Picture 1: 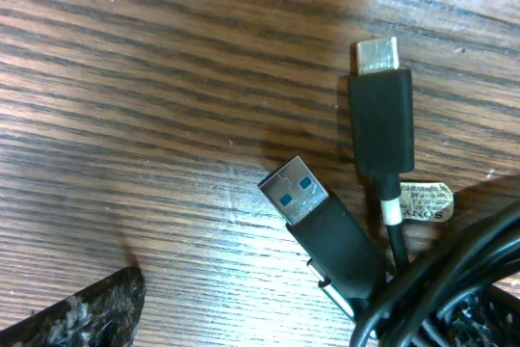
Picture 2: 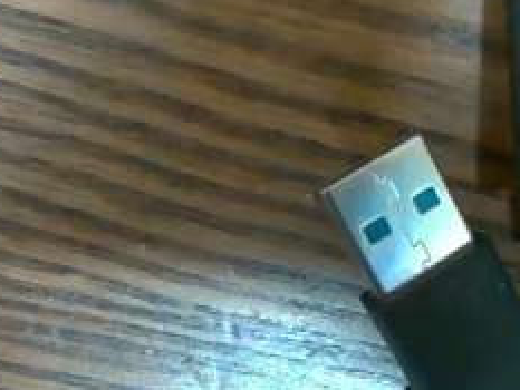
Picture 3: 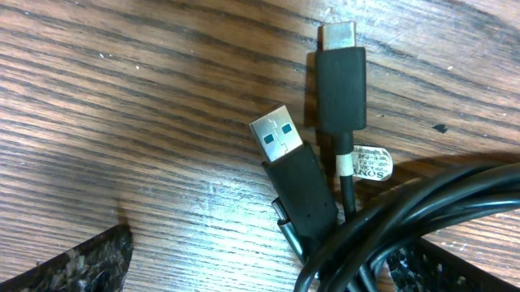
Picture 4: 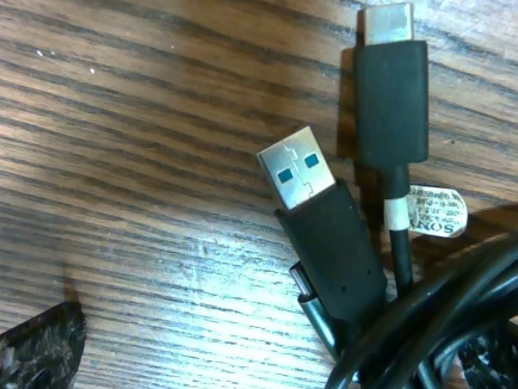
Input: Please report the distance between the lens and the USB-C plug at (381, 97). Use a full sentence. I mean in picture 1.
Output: Along the camera's viewing axis, the USB-C plug at (381, 97) is 0.066 m out.
